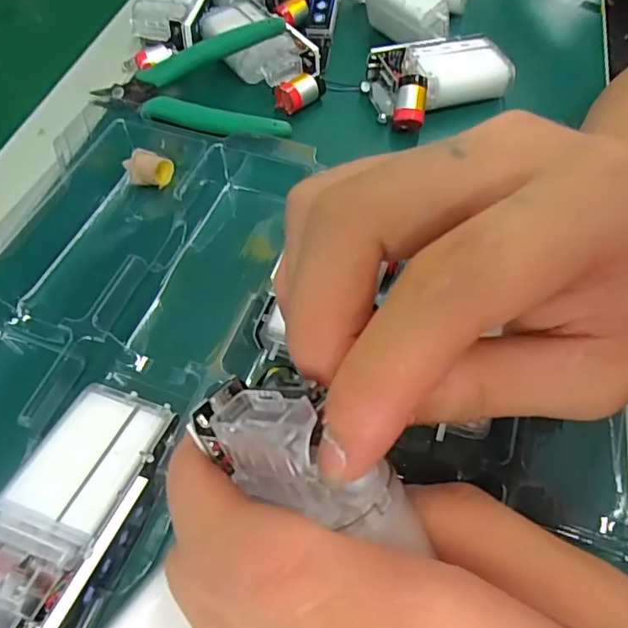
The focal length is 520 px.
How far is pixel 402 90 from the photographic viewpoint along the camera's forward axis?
0.295 metres

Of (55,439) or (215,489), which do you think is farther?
(55,439)

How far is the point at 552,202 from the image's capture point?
0.324 feet

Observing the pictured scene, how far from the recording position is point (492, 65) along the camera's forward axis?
11.92 inches

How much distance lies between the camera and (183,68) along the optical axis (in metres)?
0.316

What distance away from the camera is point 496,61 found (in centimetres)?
30.5

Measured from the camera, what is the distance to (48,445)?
183mm

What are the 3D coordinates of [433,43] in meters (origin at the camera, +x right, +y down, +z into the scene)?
(0.072, -0.163, 0.313)

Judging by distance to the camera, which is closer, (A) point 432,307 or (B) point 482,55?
(A) point 432,307

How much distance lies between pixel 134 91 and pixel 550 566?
0.323m

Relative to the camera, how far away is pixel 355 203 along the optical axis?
107 millimetres

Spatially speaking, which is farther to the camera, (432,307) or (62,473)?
(62,473)

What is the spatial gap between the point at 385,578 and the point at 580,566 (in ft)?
0.147

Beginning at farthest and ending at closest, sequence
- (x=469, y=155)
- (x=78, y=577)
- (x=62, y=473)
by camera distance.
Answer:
(x=62, y=473) > (x=78, y=577) > (x=469, y=155)

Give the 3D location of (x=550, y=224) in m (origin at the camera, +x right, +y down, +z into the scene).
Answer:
(0.043, -0.016, 0.095)

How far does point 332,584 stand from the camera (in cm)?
8.8

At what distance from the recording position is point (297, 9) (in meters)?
0.354

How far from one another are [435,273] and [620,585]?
0.071 m

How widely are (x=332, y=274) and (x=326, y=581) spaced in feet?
0.184

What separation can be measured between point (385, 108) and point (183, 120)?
120mm

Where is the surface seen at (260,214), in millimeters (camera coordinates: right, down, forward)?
(-29, -54, 279)

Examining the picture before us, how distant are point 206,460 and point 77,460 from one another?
0.088 metres

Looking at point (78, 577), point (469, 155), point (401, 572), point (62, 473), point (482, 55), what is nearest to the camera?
point (401, 572)
